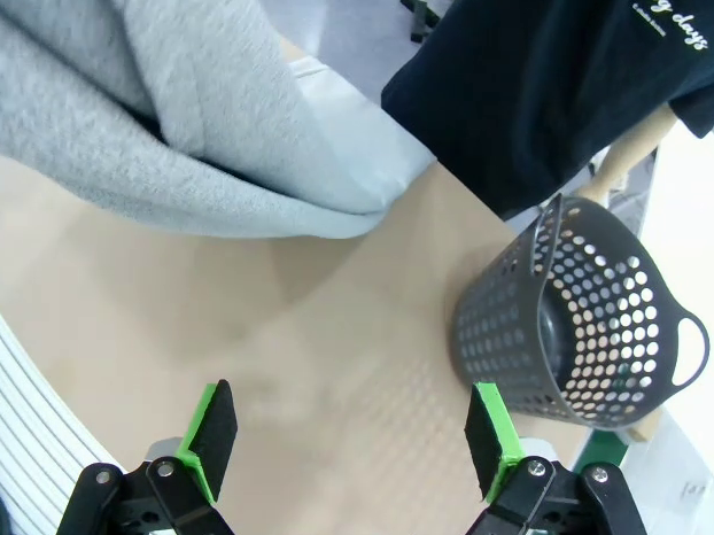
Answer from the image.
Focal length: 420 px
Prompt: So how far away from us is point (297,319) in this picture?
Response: Approximately 18.9 inches.

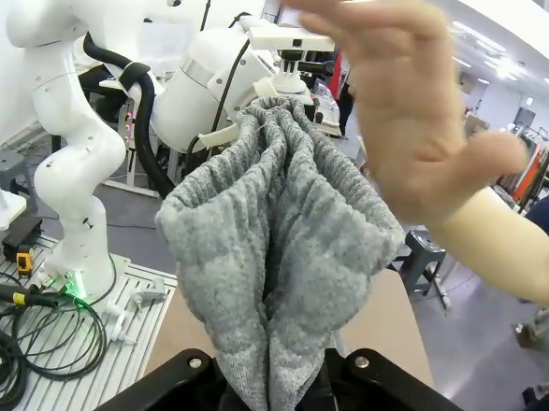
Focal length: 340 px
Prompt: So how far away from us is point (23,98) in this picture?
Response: Approximately 97.1 inches.

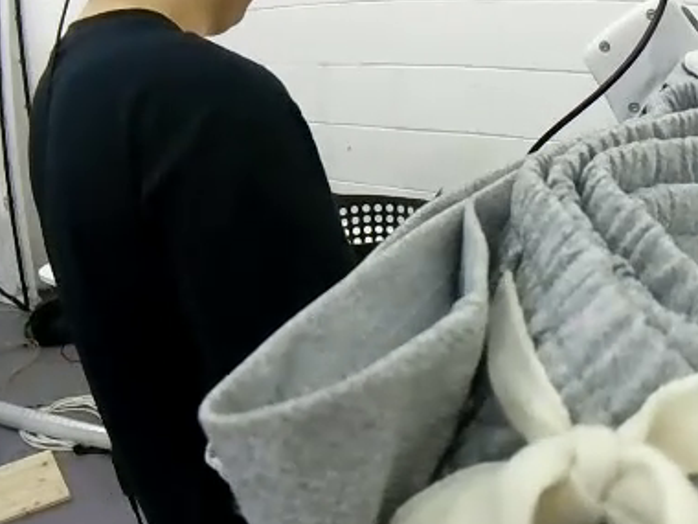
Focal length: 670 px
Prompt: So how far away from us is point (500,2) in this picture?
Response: Approximately 66.8 inches.

